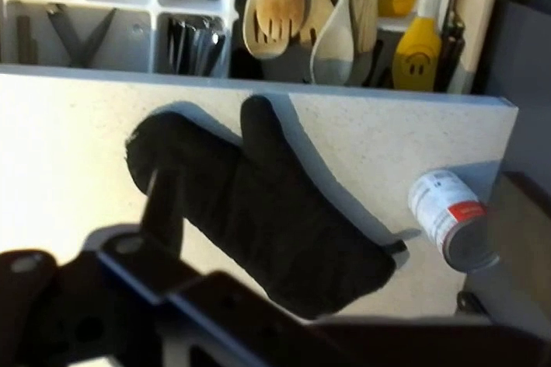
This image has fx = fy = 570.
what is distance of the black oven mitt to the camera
About 66 centimetres.
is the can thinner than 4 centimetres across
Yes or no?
No.
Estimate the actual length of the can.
About 13 centimetres.
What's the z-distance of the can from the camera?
About 62 centimetres.
